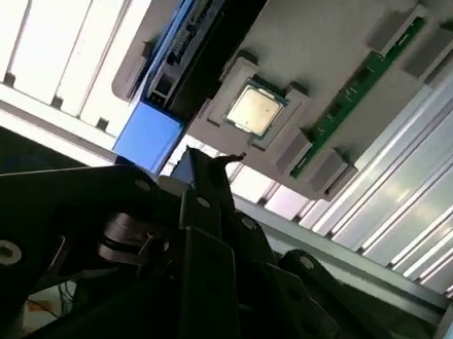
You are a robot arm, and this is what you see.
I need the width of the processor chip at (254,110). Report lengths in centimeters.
3.2 centimeters

